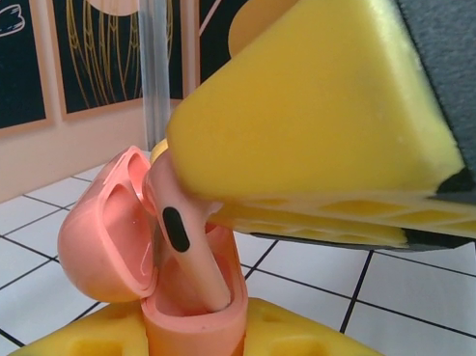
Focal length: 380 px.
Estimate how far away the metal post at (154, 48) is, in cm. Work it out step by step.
Real span ≈ 5.6 cm
Opposite edges: (140, 48), (167, 48)
Span in the image = 167 - 140 = 27 px
Distance = focal length · real span / span in the image = 380 · 5.6 / 27 = 78.8 cm
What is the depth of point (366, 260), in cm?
41.2
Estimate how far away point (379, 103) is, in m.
0.05
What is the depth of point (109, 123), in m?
0.75
